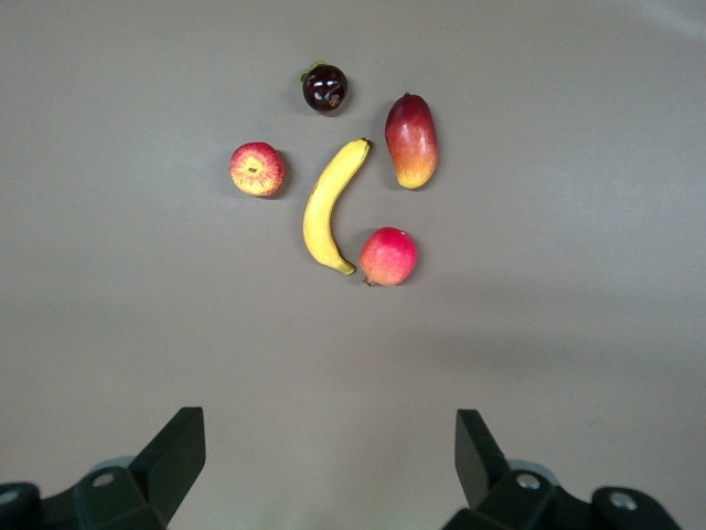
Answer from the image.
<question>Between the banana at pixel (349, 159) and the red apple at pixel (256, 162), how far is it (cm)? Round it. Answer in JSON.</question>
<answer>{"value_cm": 12}</answer>
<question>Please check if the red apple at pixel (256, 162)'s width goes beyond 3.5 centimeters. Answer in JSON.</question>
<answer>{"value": true}</answer>
